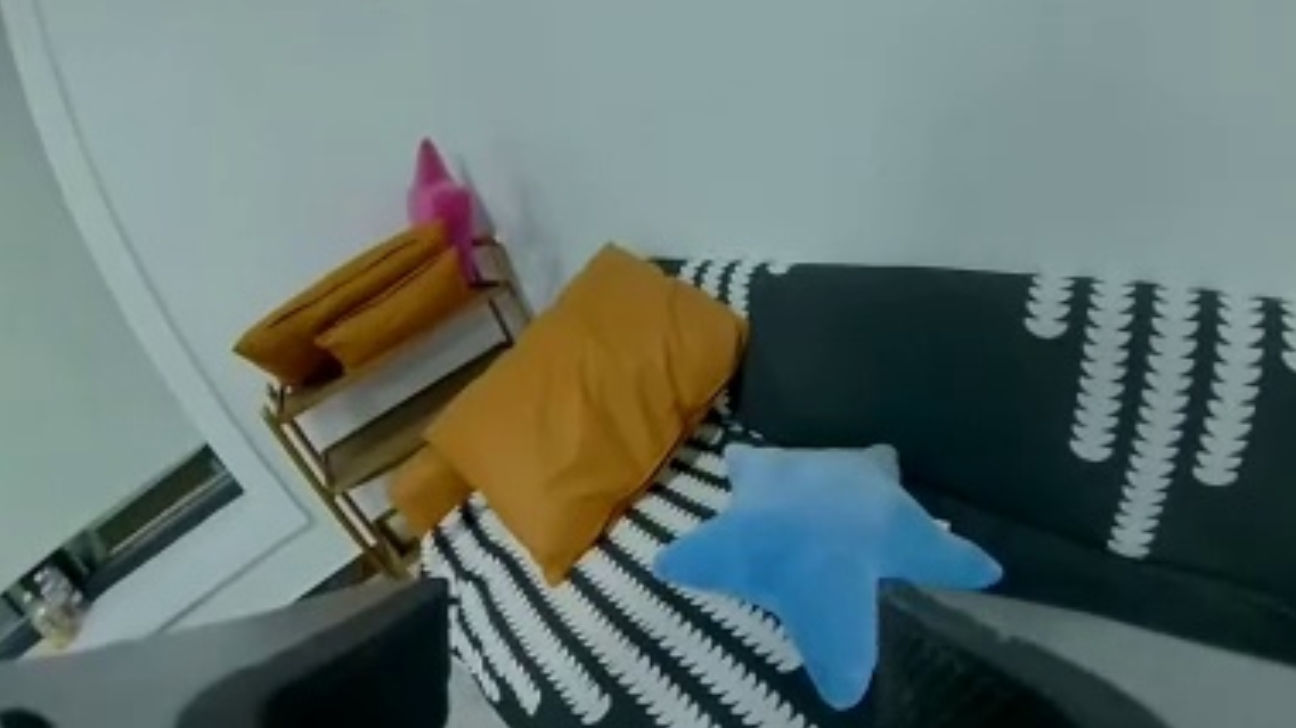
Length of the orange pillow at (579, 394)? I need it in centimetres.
46.6 cm
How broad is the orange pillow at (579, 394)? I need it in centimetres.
31.5 cm
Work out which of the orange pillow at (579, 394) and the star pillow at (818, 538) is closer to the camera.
the star pillow
